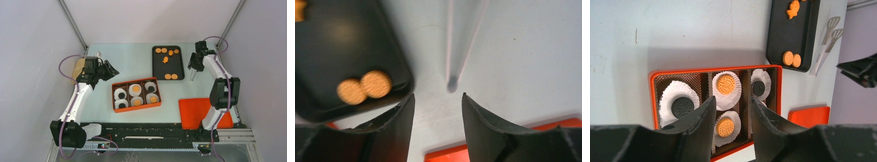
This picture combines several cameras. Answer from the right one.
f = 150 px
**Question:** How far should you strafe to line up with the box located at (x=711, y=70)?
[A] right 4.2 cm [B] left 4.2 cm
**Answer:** [B] left 4.2 cm

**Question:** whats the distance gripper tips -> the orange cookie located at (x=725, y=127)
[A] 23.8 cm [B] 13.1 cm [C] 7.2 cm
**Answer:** [A] 23.8 cm

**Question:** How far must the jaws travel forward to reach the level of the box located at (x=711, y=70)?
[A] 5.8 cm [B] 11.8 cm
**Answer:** [B] 11.8 cm

